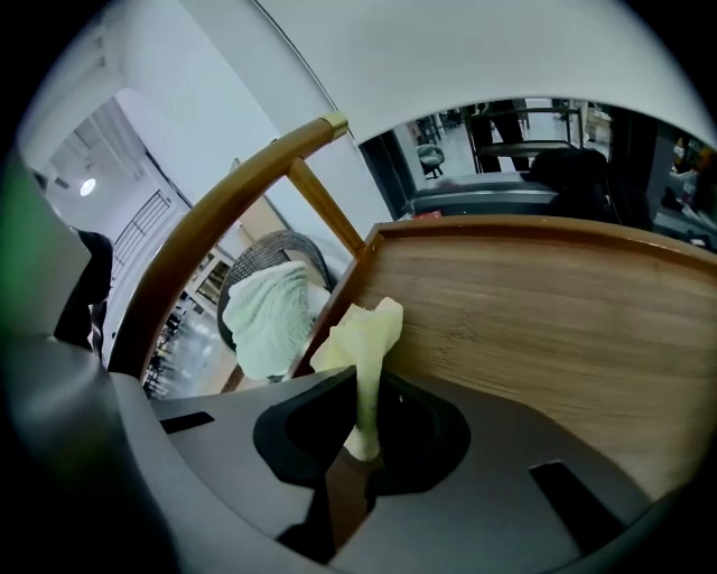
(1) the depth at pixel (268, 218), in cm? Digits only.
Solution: 72.0
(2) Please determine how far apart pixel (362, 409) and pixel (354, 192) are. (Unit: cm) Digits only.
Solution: 57.9
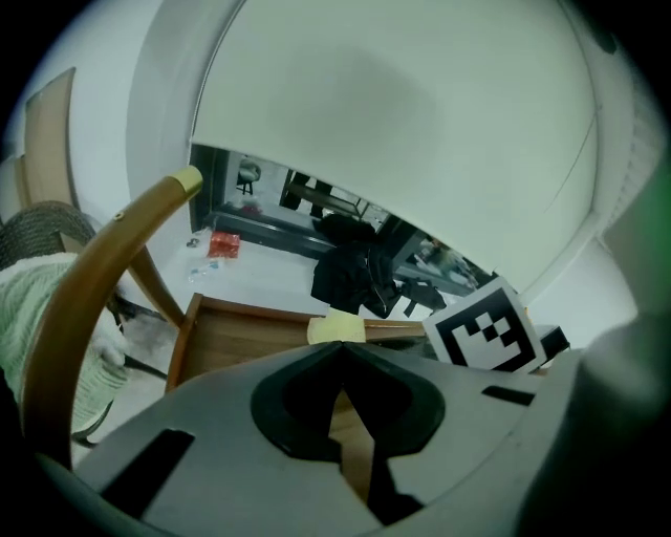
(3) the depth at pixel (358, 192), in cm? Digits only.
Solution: 45.6
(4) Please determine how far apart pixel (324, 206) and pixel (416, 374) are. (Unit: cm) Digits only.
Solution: 126.5
